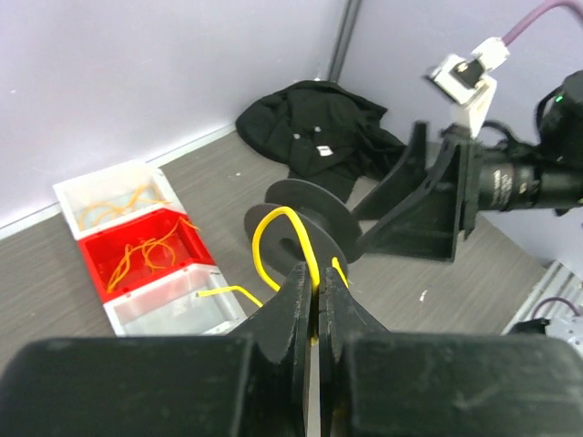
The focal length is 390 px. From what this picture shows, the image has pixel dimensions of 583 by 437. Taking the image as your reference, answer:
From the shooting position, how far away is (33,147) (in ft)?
2.175

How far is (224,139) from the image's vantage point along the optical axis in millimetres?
911

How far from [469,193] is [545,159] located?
77 millimetres

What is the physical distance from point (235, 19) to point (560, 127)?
639 mm

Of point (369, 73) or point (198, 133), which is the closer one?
point (198, 133)

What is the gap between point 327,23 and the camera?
3.049 feet

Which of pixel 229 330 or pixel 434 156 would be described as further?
pixel 229 330

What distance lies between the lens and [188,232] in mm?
706

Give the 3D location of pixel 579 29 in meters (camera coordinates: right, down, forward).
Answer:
(0.488, -0.320, 0.627)

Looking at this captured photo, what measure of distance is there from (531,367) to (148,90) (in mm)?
793

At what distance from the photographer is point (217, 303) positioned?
683 mm

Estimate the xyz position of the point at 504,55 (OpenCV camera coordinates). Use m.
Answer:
(0.160, -0.122, 0.284)

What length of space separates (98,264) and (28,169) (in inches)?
7.80

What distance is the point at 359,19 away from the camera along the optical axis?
94.4cm

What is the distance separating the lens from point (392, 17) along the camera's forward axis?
87.5cm

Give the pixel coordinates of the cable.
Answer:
[301,234]

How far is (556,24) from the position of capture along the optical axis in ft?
2.114

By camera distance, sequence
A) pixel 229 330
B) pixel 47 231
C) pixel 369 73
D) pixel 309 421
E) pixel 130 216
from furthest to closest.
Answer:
1. pixel 369 73
2. pixel 47 231
3. pixel 130 216
4. pixel 229 330
5. pixel 309 421
